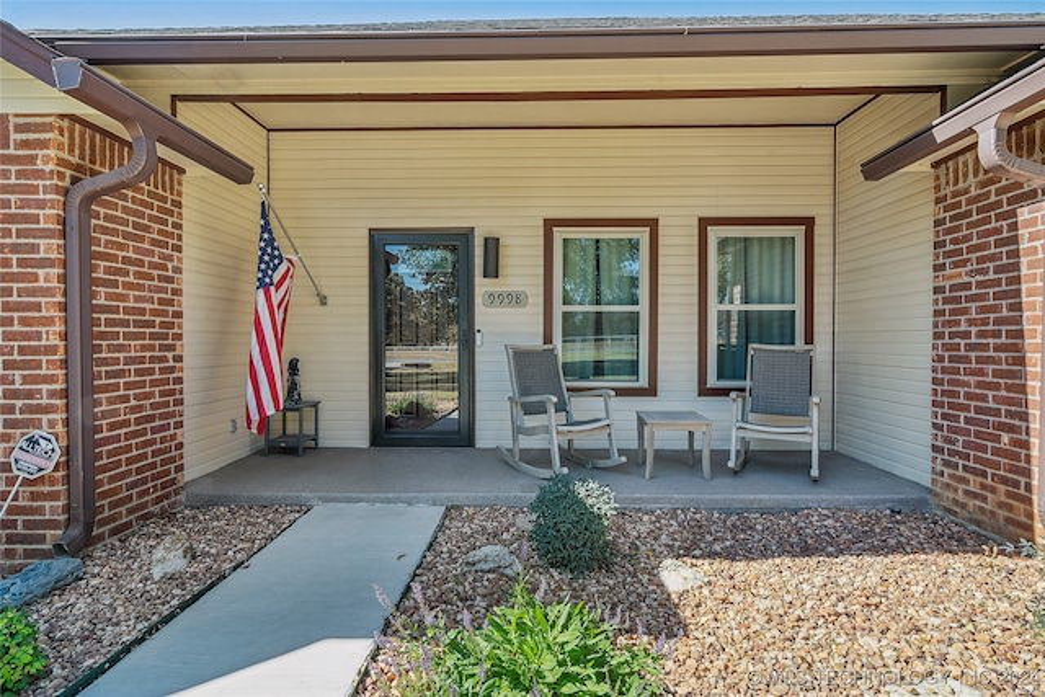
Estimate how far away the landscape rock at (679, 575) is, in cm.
289.3
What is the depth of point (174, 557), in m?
3.15
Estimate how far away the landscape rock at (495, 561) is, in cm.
302.9
